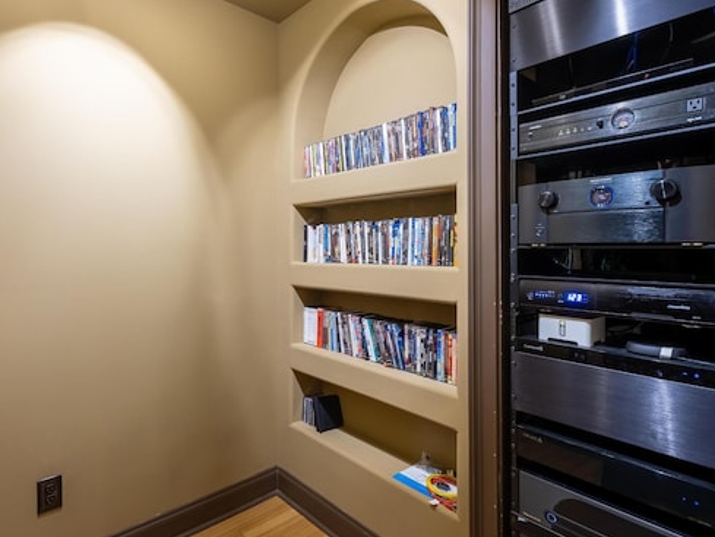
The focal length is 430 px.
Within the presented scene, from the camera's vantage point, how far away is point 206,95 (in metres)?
1.99

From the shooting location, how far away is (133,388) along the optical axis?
1.80 meters

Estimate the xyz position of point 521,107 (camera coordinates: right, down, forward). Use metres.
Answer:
(0.51, -0.51, 1.38)

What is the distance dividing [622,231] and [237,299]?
65.0 inches

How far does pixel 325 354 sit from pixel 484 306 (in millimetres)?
884

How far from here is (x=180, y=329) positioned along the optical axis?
6.38 ft

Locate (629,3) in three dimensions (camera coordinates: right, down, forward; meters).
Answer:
(0.70, -0.69, 1.17)

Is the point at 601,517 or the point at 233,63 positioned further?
the point at 233,63

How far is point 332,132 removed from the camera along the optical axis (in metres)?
2.27

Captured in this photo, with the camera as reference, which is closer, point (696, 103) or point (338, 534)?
point (696, 103)

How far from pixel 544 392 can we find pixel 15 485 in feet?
6.15

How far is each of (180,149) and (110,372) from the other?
3.38ft

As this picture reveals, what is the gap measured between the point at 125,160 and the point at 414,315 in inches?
57.1

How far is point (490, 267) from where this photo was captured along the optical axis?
1446 mm

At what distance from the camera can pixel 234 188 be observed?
2.12 m

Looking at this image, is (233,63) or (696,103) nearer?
(696,103)

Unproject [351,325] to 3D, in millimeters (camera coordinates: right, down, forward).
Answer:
(-35, 266, 2026)

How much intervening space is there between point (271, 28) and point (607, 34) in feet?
5.58

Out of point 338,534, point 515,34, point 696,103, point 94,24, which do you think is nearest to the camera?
point 696,103

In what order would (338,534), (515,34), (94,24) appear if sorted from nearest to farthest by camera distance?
1. (515,34)
2. (94,24)
3. (338,534)

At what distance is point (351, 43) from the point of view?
210 cm

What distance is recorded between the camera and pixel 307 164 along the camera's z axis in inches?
86.5

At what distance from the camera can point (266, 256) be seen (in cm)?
229
